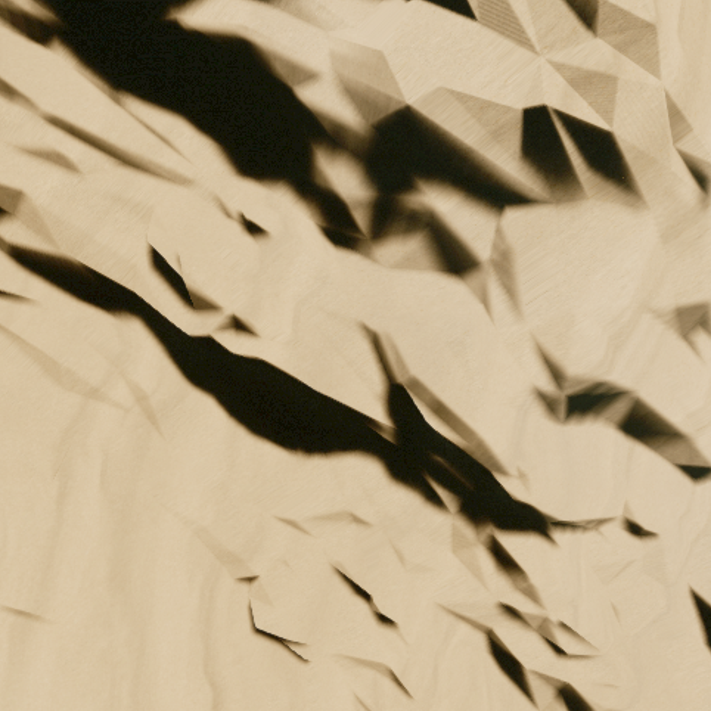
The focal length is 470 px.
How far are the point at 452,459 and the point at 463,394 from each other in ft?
4.76

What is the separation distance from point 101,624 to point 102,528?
5.04 ft

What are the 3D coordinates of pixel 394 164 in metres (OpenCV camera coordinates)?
(0.47, -2.37, 5.65)

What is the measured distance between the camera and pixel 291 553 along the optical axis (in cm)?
872

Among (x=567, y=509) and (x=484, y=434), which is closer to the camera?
(x=484, y=434)

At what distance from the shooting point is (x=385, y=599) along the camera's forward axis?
864 cm

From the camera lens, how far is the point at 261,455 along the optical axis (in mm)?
8518

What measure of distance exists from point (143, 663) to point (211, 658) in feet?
3.82

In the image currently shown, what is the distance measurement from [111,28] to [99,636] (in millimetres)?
9295

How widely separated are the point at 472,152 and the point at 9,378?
329 inches

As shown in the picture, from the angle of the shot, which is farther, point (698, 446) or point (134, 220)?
point (698, 446)

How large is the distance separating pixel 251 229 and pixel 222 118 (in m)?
1.57

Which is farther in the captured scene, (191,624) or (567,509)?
(191,624)

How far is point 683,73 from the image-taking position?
15.8 ft

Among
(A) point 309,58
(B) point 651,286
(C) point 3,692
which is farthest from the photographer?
(C) point 3,692

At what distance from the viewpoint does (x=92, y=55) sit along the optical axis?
606 cm

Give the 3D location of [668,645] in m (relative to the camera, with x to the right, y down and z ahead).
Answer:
(5.35, 4.90, 8.75)

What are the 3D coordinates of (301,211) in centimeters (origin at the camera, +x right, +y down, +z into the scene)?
(-80, -214, 675)

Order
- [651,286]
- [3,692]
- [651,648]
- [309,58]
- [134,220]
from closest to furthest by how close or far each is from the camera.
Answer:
[309,58] → [651,286] → [134,220] → [3,692] → [651,648]

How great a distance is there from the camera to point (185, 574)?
8.86 meters

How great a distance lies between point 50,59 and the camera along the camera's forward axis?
603 centimetres

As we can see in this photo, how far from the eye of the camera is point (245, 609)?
932 centimetres

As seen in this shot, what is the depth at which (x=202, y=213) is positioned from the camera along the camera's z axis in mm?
6724
